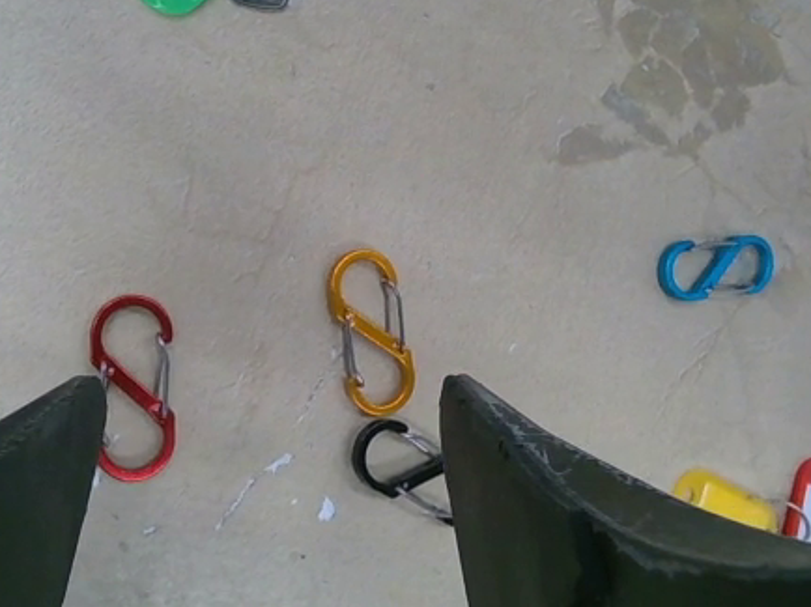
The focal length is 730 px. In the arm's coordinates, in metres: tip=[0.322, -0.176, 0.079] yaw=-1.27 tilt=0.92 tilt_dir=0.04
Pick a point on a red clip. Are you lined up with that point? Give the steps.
Red clip: pixel (161, 415)
Where the gripper would land if lowered vertically: (206, 368)
Gap right in the image ~ -0.013 m
Gap up in the image ~ -0.013 m
Image right, in the arm's axes = (cos(yaw), sin(yaw)) = (cos(-1.27), sin(-1.27)) = (0.296, -0.955)
Image up, in the arm's axes = (-sin(yaw), cos(yaw)) = (0.955, 0.296)
Move = gap right * image right + gap up * image up = -0.013 * (0.296, -0.955) + (-0.013) * (0.955, 0.296) = (-0.016, 0.009) m
Target = tip + move = (0.322, -0.176) + (-0.016, 0.009) = (0.306, -0.167) m
Distance to move = sqrt((-0.016)**2 + 0.009**2) = 0.018 m
Lined up (within 0.02 m)? 0.018 < 0.02, so yes
